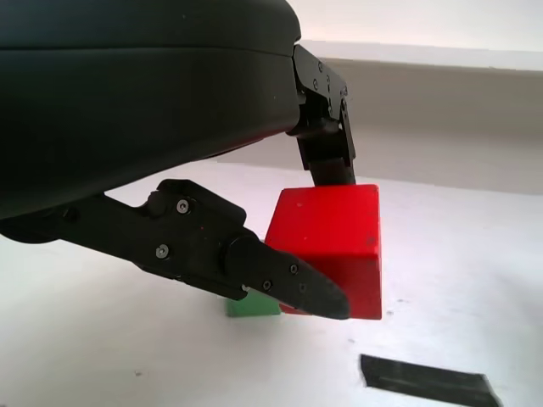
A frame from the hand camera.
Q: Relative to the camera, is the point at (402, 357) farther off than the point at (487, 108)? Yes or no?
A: No
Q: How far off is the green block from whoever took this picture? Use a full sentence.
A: The green block has a depth from the camera of 9.7 inches.
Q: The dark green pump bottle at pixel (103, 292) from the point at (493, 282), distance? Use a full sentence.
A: I can't see the dark green pump bottle here.
